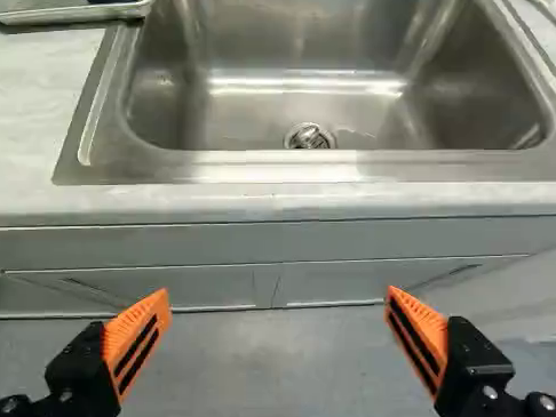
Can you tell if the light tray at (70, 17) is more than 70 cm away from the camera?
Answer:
no
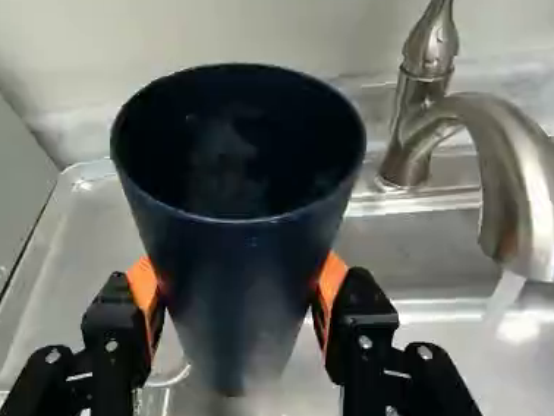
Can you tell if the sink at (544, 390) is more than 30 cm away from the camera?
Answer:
yes
